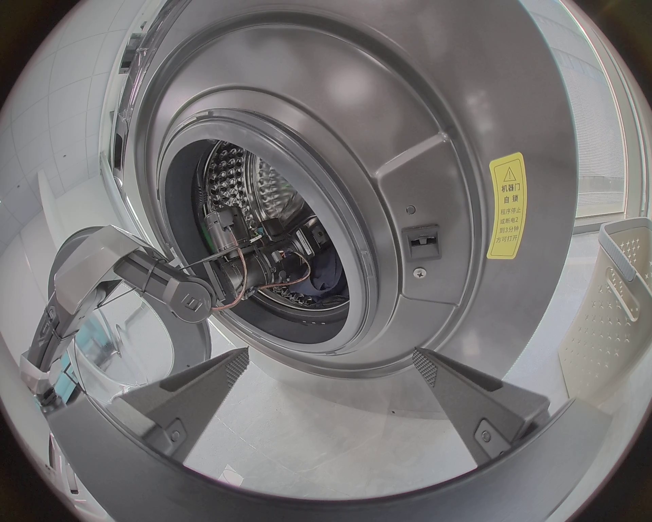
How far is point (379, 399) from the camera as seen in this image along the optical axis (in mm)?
274

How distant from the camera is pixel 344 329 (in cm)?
17.7

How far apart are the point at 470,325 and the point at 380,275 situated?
83mm

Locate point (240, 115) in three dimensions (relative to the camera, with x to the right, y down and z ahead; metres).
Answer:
(-0.057, -0.096, 0.089)

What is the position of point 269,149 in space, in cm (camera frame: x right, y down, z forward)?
(-3.6, -6.9, 9.6)

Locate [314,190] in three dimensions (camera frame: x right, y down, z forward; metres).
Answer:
(-0.007, -0.043, 0.102)

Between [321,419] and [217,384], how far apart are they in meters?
0.503

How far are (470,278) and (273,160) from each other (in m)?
0.143

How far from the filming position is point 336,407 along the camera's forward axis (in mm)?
409

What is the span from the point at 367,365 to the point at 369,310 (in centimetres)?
12.3

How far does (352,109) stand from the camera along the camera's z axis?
2.79 inches

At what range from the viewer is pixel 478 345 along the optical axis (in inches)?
4.47

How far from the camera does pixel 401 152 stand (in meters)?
0.075

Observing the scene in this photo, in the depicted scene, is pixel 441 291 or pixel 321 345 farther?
pixel 321 345

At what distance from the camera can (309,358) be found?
273 mm

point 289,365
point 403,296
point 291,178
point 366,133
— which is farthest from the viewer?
point 289,365

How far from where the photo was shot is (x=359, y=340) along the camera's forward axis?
178mm

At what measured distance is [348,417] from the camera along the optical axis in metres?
0.370

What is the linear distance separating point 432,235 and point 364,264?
48 millimetres

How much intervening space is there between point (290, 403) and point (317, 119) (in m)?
0.656

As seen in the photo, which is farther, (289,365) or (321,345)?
(289,365)

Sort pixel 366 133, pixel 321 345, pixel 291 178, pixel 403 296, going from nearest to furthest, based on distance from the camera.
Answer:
pixel 366 133 < pixel 291 178 < pixel 403 296 < pixel 321 345
